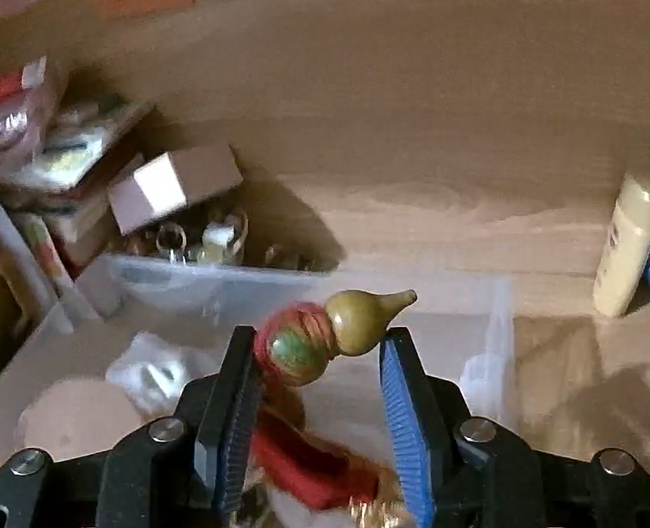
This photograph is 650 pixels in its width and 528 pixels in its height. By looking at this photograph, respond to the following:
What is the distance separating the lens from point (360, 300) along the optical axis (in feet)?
0.376

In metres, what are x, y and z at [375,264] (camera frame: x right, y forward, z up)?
(0.039, 0.367, -0.001)

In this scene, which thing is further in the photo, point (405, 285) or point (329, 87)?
point (329, 87)

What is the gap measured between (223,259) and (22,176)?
15.5cm

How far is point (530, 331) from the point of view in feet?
0.954

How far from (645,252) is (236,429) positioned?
265mm

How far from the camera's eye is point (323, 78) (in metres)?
0.285

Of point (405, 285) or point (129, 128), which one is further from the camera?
point (129, 128)

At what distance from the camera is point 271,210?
14.21 inches

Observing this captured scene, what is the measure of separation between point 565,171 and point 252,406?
26.6 centimetres

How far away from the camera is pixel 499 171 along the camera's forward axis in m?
0.292

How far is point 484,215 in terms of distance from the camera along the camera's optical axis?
31.6 cm

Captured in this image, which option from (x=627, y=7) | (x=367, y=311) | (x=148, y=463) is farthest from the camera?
(x=627, y=7)

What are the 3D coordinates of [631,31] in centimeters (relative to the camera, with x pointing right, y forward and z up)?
(18.2, 20.6, 13.2)

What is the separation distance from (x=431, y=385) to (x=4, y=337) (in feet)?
1.144

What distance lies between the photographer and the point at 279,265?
339mm

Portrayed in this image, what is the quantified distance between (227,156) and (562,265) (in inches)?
10.39

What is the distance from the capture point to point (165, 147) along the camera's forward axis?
35.2 cm

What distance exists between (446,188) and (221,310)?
0.561 ft

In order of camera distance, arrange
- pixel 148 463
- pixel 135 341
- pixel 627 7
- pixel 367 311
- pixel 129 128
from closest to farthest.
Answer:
1. pixel 148 463
2. pixel 367 311
3. pixel 627 7
4. pixel 135 341
5. pixel 129 128

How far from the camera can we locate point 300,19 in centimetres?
26.3

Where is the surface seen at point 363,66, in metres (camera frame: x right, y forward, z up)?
(0.024, 0.273, 0.123)

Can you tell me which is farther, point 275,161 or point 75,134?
point 275,161
